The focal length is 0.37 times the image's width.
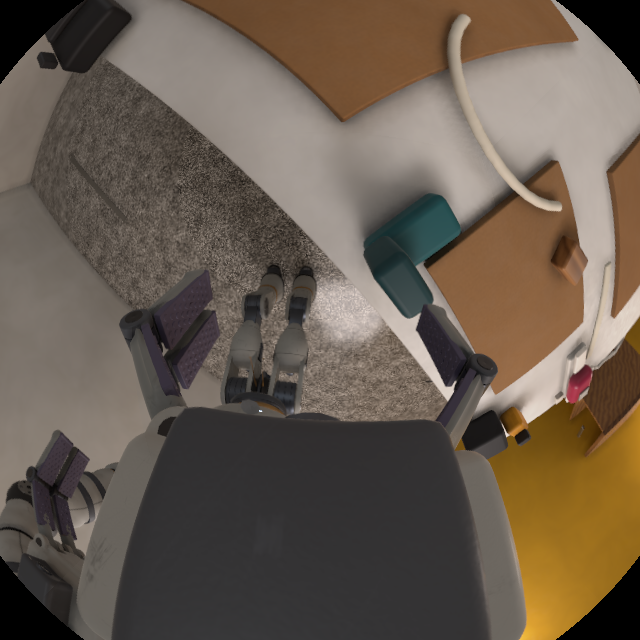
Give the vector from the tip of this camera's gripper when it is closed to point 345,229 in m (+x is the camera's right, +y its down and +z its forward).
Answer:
(0.045, -0.149, 0.255)

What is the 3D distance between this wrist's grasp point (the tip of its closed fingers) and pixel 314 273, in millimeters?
1109

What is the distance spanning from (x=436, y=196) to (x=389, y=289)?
0.182 m

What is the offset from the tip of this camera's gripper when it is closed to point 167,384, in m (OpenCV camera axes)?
(-0.039, 0.023, -0.080)

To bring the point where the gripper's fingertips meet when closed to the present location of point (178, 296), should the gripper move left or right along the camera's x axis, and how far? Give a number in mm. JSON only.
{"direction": "left", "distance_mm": 61}

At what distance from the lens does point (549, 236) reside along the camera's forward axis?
0.329 metres

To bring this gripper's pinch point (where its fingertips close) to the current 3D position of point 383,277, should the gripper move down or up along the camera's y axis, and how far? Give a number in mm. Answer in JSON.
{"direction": "up", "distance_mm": 43}

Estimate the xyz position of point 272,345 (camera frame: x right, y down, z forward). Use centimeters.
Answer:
(-29.9, 16.1, 148.3)

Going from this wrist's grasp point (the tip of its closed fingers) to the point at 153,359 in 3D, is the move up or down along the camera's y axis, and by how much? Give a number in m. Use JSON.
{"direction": "down", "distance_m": 0.018}

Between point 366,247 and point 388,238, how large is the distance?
0.176 ft

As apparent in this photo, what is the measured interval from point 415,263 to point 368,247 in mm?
89

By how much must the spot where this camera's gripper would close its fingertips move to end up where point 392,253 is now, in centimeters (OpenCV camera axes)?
(8.5, -7.1, 12.9)

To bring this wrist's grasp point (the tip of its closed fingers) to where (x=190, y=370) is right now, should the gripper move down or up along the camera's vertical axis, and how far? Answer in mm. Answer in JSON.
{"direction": "down", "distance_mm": 31}

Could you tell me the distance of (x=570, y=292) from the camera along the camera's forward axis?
0.394 m

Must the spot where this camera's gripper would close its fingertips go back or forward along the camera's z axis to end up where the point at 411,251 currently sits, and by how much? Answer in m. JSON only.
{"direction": "forward", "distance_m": 0.212}

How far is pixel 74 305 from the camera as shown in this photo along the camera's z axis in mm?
943

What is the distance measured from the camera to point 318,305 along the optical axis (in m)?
1.320

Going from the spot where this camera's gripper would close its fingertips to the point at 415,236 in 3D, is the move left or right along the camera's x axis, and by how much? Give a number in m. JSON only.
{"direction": "right", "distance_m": 0.147}

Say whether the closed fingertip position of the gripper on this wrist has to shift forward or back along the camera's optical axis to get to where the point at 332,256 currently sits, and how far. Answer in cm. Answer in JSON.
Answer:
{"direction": "forward", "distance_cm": 28.2}

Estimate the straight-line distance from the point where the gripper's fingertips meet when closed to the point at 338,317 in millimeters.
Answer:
1232
